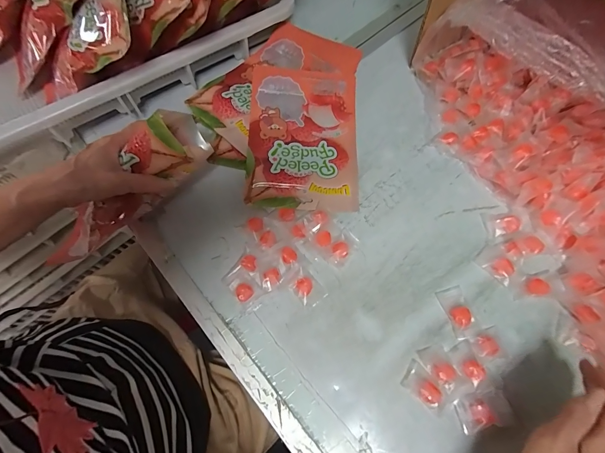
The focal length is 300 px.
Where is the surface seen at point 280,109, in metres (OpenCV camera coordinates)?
(-0.032, -0.173, 0.449)

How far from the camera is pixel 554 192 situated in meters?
0.380

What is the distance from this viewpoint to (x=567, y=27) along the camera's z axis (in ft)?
1.109

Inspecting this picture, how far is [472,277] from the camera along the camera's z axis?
379 mm

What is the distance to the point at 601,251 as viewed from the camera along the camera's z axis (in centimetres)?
34.5

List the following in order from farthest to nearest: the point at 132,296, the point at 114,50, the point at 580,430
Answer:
the point at 132,296
the point at 114,50
the point at 580,430

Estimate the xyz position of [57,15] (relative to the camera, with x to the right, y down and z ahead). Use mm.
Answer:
(-321, -275, 396)

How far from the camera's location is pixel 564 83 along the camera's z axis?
1.153ft

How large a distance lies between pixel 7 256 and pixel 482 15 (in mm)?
825

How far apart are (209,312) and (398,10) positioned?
0.609 m

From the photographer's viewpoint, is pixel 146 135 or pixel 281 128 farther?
pixel 281 128

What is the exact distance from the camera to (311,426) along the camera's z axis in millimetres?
330

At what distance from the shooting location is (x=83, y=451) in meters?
0.226

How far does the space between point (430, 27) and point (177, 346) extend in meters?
0.579

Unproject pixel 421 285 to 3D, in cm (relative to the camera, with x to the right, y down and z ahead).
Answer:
(14.8, 7.4, 37.8)

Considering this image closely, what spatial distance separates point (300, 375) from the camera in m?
0.349

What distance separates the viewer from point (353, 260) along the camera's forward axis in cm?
39.2

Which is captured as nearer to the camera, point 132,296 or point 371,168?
point 371,168

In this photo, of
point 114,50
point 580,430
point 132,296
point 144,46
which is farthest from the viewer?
point 132,296

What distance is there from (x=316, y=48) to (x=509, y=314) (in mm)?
482

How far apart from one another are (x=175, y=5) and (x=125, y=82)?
123 millimetres

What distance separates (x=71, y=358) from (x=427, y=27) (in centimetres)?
59.9

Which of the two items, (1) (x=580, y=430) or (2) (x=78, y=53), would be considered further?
(2) (x=78, y=53)
